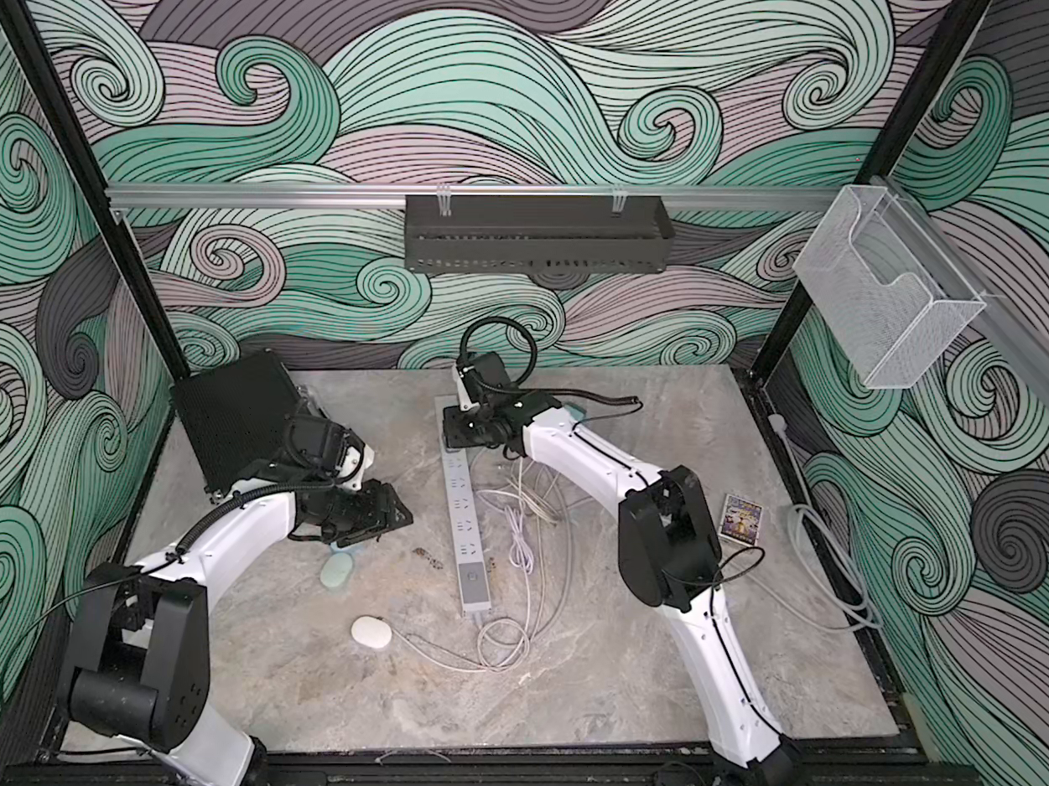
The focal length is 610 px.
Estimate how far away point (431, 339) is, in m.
1.21
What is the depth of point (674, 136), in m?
0.92
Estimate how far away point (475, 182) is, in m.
0.97
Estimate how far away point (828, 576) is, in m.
0.96
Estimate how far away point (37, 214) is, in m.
0.85
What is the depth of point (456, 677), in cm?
85.3
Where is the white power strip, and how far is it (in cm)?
(473, 565), 93.4 cm
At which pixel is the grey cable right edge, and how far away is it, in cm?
(831, 582), 96.2 cm
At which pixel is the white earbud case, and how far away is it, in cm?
(371, 631), 87.6 cm
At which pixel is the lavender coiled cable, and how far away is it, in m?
(521, 553), 0.952 m
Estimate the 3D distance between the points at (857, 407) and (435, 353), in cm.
74.2
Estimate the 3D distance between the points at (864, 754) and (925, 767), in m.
0.08
